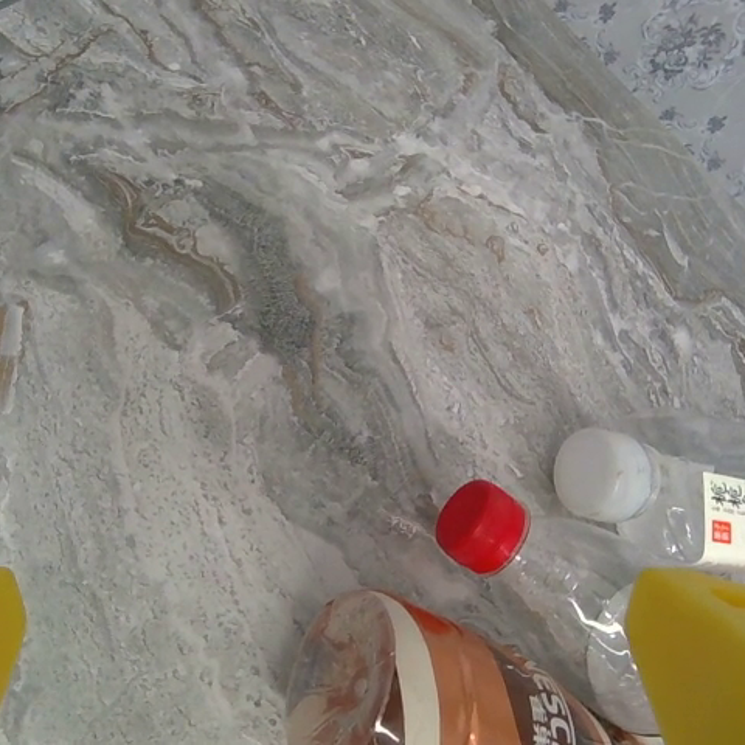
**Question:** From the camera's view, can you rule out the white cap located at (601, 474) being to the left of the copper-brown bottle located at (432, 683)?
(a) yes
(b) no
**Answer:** a

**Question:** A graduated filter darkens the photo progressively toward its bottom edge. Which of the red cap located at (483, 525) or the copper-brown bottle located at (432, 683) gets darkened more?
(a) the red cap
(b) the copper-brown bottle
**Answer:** b

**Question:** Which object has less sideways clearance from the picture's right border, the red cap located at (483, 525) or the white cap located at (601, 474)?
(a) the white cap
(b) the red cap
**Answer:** a

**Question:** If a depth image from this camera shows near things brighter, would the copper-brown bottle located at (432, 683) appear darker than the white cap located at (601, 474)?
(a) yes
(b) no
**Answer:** b

